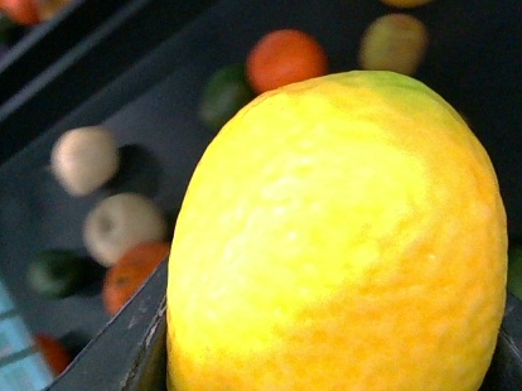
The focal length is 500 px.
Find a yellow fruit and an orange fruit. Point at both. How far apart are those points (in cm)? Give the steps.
Yellow fruit: at (337, 266), depth ≈ 6.1 cm
Orange fruit: at (286, 57), depth ≈ 48.8 cm
Offset in the image plane ≈ 10.7 cm
Depth offset = 48.8 - 6.1 = 42.7 cm
Total distance = sqrt(offset in the image plane^2 + depth offset^2) = sqrt(10.7^2 + 42.7^2) = 44.0 cm
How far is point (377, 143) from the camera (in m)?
0.06
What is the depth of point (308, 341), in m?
0.06
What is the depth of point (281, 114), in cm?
7.0
